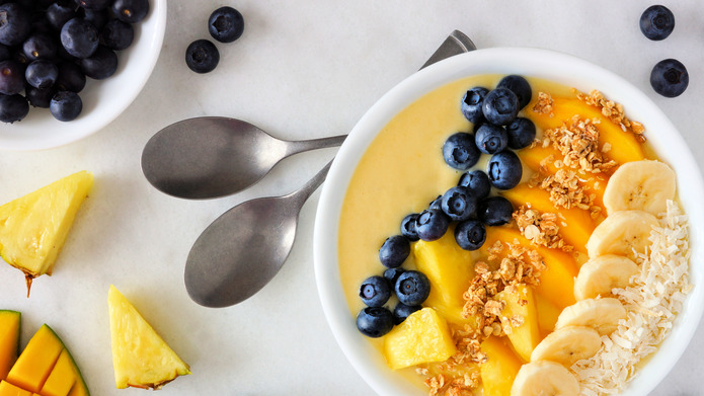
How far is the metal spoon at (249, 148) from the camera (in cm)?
76.8
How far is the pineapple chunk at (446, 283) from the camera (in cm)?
71.7
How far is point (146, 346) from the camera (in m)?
0.77
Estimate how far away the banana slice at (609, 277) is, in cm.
70.5
